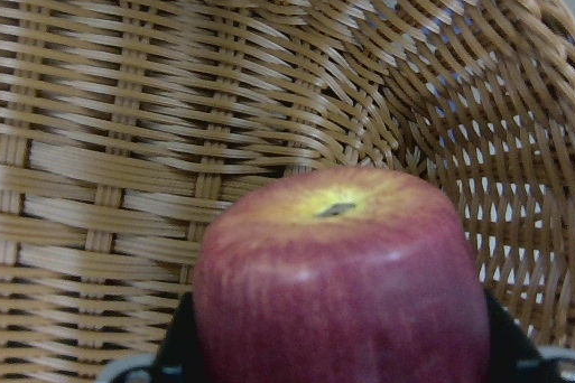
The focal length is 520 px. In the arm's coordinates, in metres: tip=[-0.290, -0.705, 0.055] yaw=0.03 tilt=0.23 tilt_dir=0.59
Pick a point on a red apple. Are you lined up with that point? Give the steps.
Red apple: at (336, 283)
Spot straight below the gripper: (334, 313)
Offset right in the image ~ -0.010 m
Offset up in the image ~ 0.021 m
Image right, in the arm's axes = (cos(yaw), sin(yaw)) = (cos(0.03), sin(0.03)) = (1.000, 0.030)
Image up, in the arm's axes = (-sin(yaw), cos(yaw)) = (-0.030, 1.000)
Move = offset right * image right + offset up * image up = -0.010 * (1.000, 0.030) + 0.021 * (-0.030, 1.000) = (-0.011, 0.021) m
Goal = tip + move = (-0.290, -0.705) + (-0.011, 0.021) = (-0.301, -0.684) m
Length of the move = sqrt((-0.011)**2 + 0.021**2) = 0.024 m
Lined up (within 0.02 m)? 0.024 >= 0.02, so no
